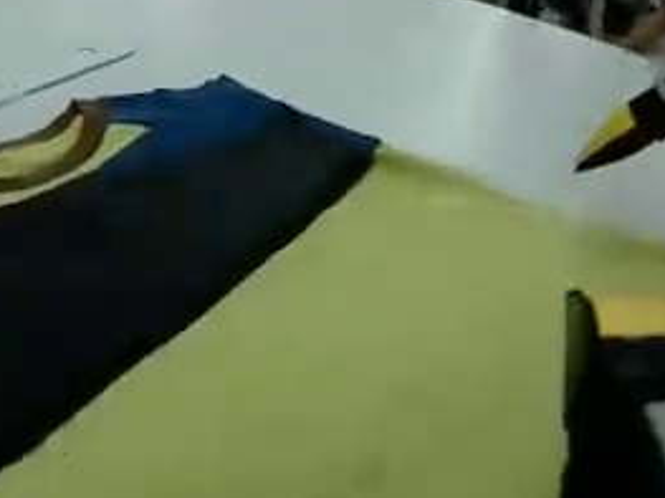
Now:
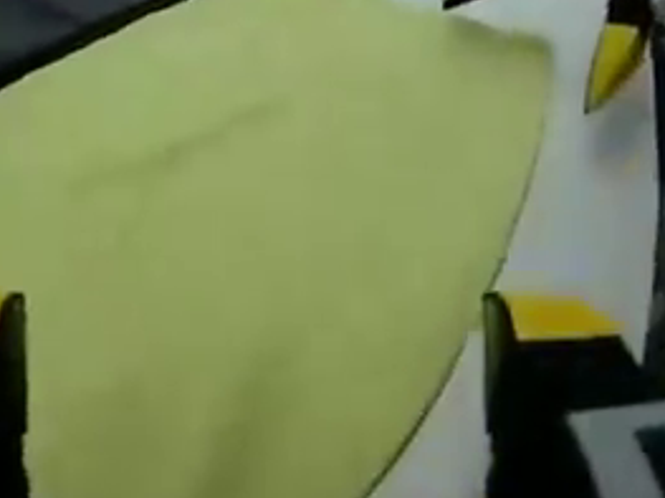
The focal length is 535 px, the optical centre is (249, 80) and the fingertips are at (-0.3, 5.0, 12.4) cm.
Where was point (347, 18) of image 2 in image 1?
[492, 246]
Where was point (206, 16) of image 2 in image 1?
[328, 254]
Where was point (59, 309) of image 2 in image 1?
out of view
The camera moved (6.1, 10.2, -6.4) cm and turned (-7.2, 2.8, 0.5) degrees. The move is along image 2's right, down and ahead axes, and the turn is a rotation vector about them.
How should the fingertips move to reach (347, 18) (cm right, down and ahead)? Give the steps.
In image 1: (492, 246)
Lens distortion: too large to triangulate
Depth by eye ≈ 35.6 cm
Right of the camera = (x − centre x) × depth / focal length = (347 − 249) × 35.6 / 535 = 6.5 cm
Down from the camera = (y − centre y) × depth / focal length = (18 − 80) × 35.6 / 535 = -4.1 cm
From the fingertips = (right, down, depth) − fingertips = (6.5, -4.1, 35.6) − (-0.3, 5.0, 12.4) = (6.8, -9.1, 23.2) cm
Would closing now pinch that exact spot? no
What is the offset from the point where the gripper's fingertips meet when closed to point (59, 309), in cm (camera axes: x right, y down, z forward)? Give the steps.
In image 1: out of view, so can't triangulate
Depth by eye ≈ 16.2 cm
Right of the camera ≈ -6.5 cm
Down from the camera ≈ 7.8 cm
From the fingertips = (right, down, depth) − fingertips = (-6.5, 7.8, 16.2) − (-0.3, 5.0, 12.4) = (-6.2, 2.8, 3.8) cm
Would closing now pinch that exact spot? no
